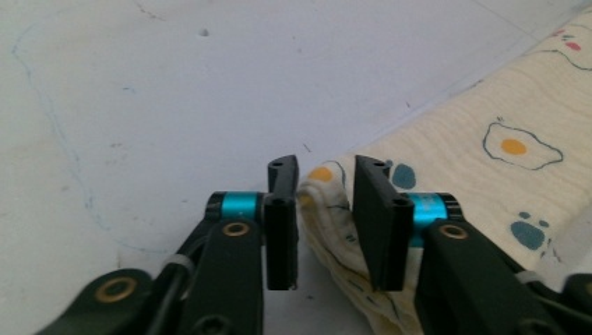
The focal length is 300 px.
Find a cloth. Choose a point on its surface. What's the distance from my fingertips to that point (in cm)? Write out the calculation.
Where the fingertips would meet: at (322, 187), depth ≈ 11.4 cm
Cloth: at (496, 150), depth ≈ 12.8 cm
Ahead = object depth - fingertip depth = 12.8 - 11.4 = 1.4 cm
Right of the fingertips ≈ 7.6 cm
Down from the fingertips ≈ -1.5 cm
Straight-line distance = √(ahead² + right² + down²) = √(1.4² + 7.6² + (-1.5)²) = 7.9 cm
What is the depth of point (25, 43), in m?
0.17
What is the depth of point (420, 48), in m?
0.20
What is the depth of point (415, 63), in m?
0.19
